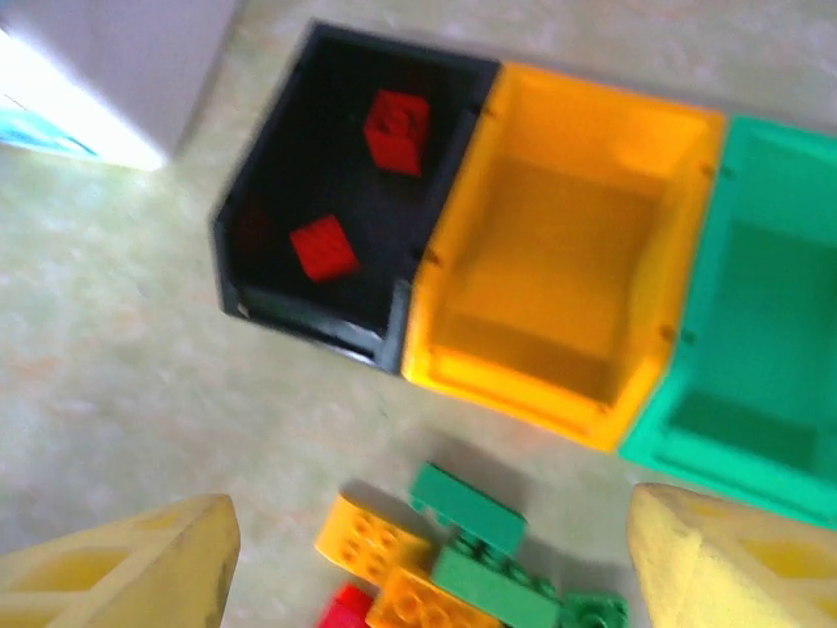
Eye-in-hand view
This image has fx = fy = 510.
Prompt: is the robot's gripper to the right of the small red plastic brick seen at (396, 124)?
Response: Yes

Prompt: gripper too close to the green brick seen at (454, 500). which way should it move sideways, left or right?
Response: Left

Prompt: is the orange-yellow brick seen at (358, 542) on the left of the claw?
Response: Yes

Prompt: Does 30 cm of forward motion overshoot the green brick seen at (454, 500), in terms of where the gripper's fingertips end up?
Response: Yes

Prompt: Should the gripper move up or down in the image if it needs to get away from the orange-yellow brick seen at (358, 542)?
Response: Up

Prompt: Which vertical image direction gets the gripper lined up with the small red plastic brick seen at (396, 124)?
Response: Up

